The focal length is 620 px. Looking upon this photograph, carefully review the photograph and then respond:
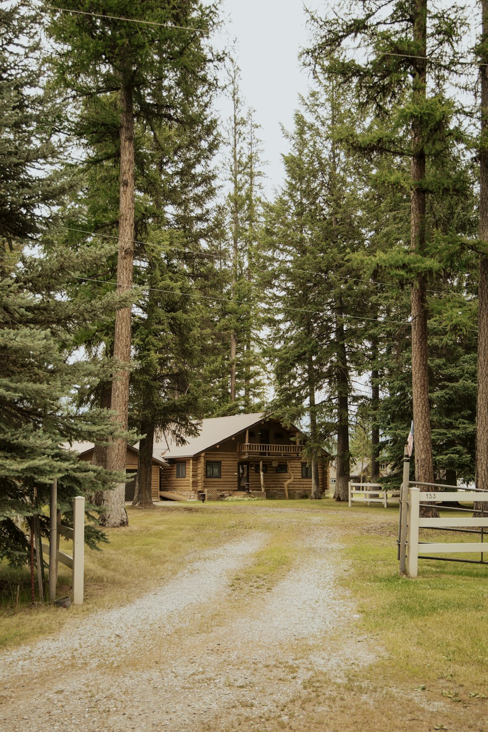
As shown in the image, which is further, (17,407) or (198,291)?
(198,291)

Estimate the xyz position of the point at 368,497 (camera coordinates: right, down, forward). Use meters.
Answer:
(6.06, 6.39, 30.17)

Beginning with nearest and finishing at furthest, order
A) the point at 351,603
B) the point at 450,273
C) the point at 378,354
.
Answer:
1. the point at 351,603
2. the point at 450,273
3. the point at 378,354

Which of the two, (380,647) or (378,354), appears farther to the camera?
(378,354)

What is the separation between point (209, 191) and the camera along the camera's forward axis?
29.6 metres

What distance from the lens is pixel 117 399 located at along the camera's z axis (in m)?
16.0

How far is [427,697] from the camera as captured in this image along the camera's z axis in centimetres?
468

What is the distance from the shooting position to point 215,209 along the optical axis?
2994cm

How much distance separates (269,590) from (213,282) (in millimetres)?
23072

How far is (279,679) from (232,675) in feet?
1.33

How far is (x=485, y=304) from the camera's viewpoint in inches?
620

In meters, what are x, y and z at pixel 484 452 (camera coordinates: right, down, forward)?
(5.88, 2.11, 15.15)

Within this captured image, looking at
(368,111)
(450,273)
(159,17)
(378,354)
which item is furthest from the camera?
(378,354)

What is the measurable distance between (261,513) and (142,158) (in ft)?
41.2

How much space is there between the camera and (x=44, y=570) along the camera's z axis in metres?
9.77

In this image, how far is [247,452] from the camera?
36969 mm

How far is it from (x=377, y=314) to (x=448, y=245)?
15122mm

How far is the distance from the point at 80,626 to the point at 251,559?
4.79 meters

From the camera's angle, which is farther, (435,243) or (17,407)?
(435,243)

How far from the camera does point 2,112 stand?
8156 mm

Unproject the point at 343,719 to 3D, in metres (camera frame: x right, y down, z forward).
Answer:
(0.70, 2.49, 4.37)

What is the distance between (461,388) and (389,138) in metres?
11.0

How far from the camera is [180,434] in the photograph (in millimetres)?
26672
